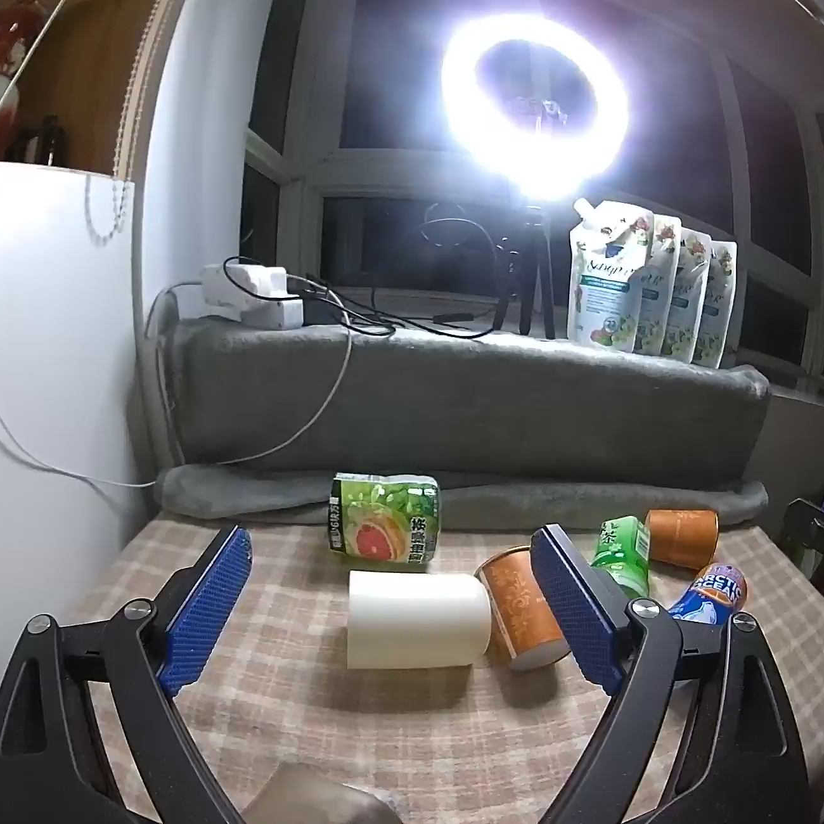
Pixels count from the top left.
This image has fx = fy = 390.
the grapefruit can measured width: 3.8 inches.
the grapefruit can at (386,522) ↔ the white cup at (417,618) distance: 4.3 inches.
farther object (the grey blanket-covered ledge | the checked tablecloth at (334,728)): The grey blanket-covered ledge.
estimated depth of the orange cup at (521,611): 9.7 inches.
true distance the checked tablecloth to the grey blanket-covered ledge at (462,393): 13.1 inches.
